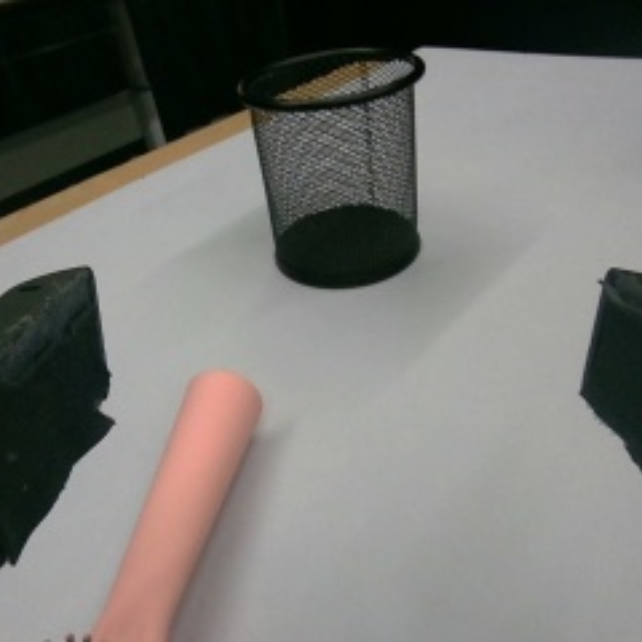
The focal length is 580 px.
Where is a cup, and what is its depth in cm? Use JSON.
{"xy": [338, 164], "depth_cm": 26.8}
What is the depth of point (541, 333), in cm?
25.8
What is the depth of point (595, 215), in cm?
33.4
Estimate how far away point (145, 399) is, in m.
0.255
